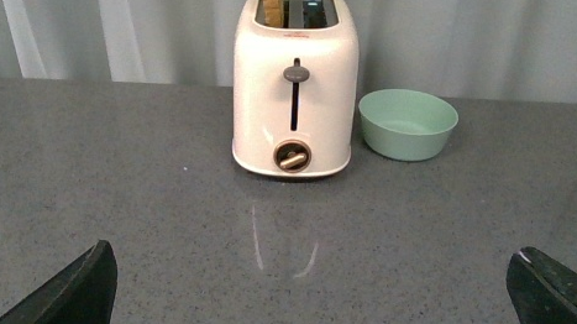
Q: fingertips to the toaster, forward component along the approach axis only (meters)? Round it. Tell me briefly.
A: 0.36 m ahead.
